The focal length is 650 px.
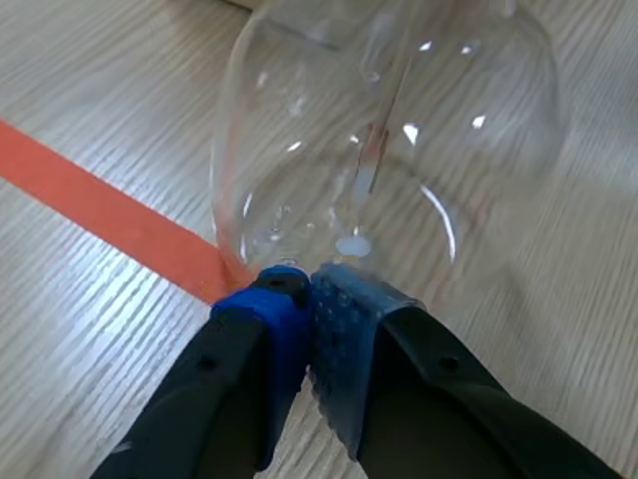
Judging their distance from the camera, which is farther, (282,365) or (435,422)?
(282,365)

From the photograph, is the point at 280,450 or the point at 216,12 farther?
the point at 216,12

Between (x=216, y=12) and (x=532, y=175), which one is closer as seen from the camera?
(x=532, y=175)

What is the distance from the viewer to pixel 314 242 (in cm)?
21.4

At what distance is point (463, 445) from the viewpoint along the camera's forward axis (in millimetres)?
81

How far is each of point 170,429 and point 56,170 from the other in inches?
6.97

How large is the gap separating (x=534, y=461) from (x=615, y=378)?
0.505ft

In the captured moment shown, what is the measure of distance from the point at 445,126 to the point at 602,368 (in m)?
0.103

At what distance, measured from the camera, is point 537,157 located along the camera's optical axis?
10.20 inches

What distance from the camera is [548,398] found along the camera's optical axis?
20.1cm

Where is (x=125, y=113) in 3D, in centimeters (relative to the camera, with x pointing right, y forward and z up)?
(-7.5, 24.6, 4.9)

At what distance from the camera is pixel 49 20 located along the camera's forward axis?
0.271 m

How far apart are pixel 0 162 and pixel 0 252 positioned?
0.040 meters

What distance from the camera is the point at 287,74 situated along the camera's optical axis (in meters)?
0.159

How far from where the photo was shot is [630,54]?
303 mm

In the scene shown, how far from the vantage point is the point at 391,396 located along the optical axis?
3.89 inches

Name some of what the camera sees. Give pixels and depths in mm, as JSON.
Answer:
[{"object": "flask", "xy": [385, 110], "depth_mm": 150}]

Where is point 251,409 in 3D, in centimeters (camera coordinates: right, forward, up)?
(-1.0, 9.6, -2.6)
